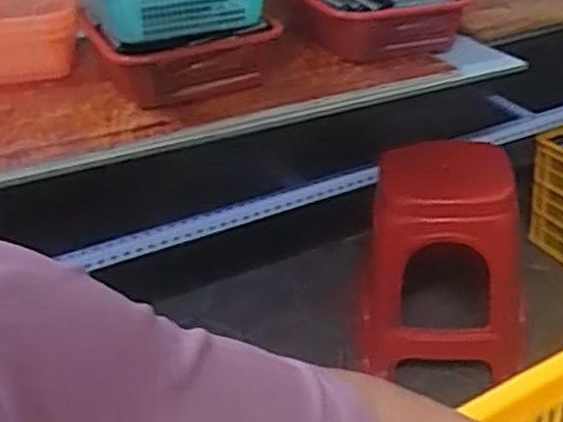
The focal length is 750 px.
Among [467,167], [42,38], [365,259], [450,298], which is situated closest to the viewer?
[42,38]

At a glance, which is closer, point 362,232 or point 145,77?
point 145,77

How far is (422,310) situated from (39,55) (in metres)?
0.961

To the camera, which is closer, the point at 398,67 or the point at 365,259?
the point at 398,67

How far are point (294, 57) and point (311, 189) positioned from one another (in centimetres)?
28.7

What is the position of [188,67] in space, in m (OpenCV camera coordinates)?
(-0.148, -0.230, 1.195)

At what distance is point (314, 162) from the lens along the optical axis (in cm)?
200.7

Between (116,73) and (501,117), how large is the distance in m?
1.023

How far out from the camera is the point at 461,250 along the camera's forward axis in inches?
63.31

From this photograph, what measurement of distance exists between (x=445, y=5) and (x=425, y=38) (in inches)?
2.83

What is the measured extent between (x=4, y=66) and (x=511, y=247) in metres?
0.984

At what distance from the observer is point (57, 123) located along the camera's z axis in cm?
116.7

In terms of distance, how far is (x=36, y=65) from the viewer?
4.322 feet

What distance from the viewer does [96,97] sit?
1.264 m

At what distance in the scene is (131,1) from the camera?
110.8 centimetres

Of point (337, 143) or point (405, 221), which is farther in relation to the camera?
point (337, 143)

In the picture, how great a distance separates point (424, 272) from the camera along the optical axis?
5.412ft

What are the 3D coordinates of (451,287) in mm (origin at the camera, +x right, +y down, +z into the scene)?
(378, 169, 1641)

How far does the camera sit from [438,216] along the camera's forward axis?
1374 mm

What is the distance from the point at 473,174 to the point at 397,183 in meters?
0.153

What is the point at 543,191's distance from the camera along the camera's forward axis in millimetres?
1824

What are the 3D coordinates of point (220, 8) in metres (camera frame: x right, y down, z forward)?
(-0.093, -0.313, 1.153)

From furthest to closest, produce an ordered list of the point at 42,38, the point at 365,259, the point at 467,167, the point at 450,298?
the point at 365,259 > the point at 450,298 > the point at 467,167 > the point at 42,38
